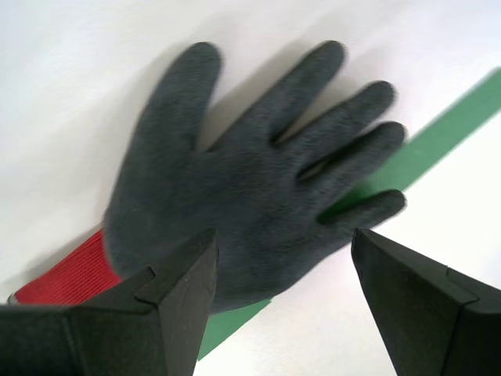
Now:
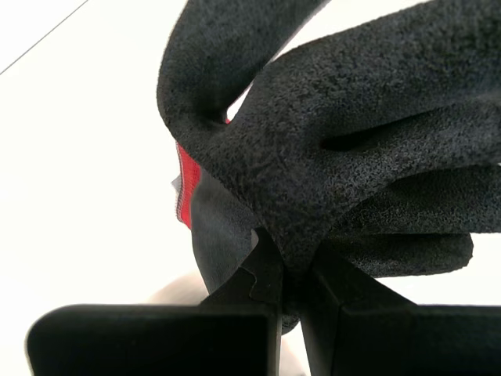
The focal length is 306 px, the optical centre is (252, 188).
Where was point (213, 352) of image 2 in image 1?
on the gripper
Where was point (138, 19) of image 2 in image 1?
out of view
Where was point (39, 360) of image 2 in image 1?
on the gripper
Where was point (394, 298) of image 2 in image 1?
on the gripper
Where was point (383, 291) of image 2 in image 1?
on the gripper
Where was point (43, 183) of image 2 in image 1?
out of view
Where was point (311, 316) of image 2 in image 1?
on the gripper
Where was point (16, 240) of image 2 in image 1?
out of view
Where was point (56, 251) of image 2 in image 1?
out of view
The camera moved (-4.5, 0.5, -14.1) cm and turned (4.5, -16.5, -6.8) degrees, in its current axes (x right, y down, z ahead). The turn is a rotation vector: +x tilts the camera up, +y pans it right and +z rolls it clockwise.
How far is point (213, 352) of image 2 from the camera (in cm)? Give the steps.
Same point in image 1: it moves with the camera, so can't triangulate
Estimated depth ~ 3.4 cm
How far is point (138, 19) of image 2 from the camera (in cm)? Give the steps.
Same point in image 1: out of view, so can't triangulate
Estimated depth ~ 34.7 cm
